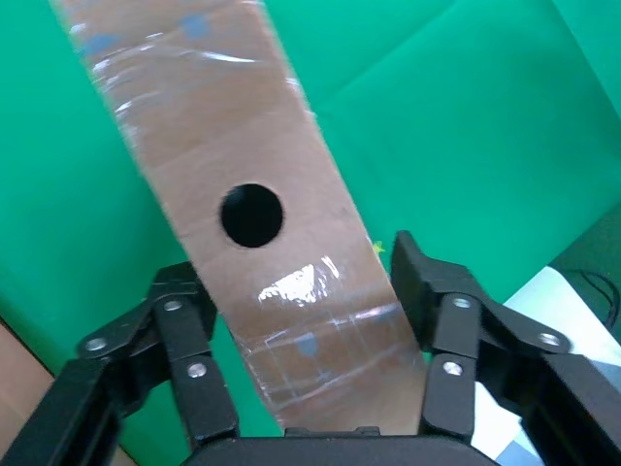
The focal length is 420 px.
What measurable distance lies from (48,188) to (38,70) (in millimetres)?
87

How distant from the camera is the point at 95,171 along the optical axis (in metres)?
0.318

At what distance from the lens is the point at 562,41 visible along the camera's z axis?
1.410 feet

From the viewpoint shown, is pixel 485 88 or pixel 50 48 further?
pixel 485 88

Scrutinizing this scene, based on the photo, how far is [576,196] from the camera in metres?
0.458

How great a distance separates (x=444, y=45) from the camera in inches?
15.60

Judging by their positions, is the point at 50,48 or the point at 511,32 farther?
the point at 511,32

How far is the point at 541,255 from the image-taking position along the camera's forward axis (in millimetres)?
455

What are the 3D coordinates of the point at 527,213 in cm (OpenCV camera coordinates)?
(21.9, -2.0, 44.3)

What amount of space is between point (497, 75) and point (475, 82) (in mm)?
24

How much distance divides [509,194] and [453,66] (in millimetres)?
138

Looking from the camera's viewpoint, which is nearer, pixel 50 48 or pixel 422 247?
pixel 50 48

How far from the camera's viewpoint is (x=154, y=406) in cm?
35.6

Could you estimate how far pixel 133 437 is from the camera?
13.91 inches

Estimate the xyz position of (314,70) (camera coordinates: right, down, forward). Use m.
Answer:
(0.003, -0.139, 0.364)

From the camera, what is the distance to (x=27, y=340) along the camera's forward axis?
313 mm

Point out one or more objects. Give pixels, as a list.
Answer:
- box (257, 223)

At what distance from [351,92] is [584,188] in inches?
10.80
